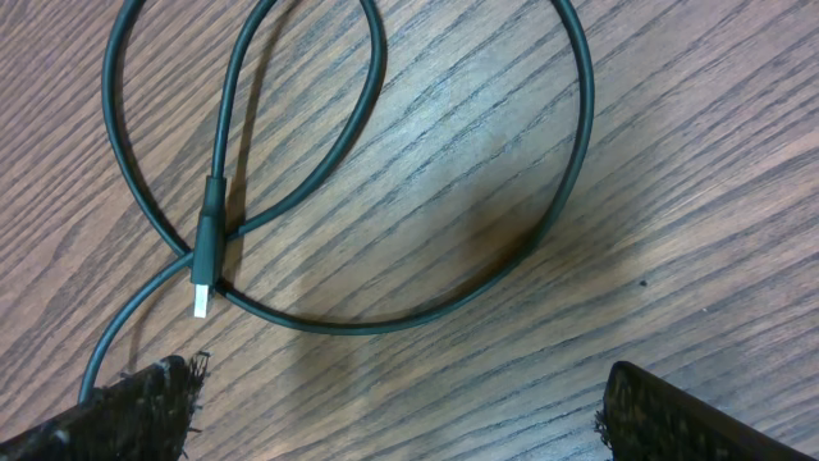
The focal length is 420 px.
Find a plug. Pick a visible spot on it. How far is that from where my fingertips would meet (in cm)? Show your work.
Where the fingertips would meet: pixel (404, 381), depth ≈ 9.5 cm
Plug: pixel (209, 250), depth ≈ 14.5 cm
Ahead = object depth - fingertip depth = 14.5 - 9.5 = 5.0 cm
Right of the fingertips ≈ -6.9 cm
Down from the fingertips ≈ -2.7 cm
Total distance = sqrt(ahead^2 + right^2 + down^2) = sqrt(5.0^2 + (-6.9)^2 + (-2.7)^2) = 8.9 cm
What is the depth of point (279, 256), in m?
0.154
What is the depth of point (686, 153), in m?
0.126
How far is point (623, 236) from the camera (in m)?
0.131
